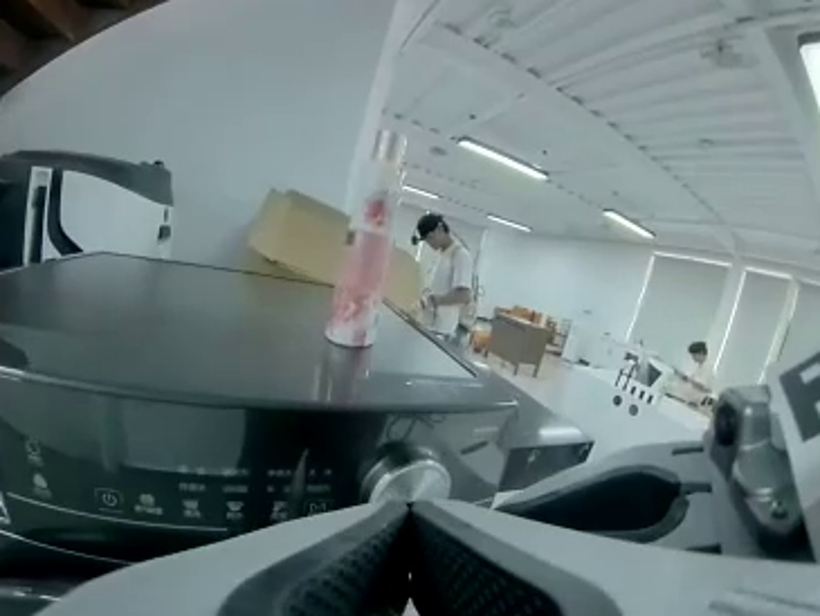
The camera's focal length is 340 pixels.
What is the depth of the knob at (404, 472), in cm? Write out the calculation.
True size ≈ 5.6 cm
Edge pixels: (366, 475), (447, 470)
Size in the image = √((447 - 366)² + (475 - 470)²) = 81 px
Depth = focal length · true size / size in the image = 340 · 5.6 / 81 = 23.5 cm
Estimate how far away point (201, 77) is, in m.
1.094
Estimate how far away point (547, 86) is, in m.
2.289
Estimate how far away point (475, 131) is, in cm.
346.9
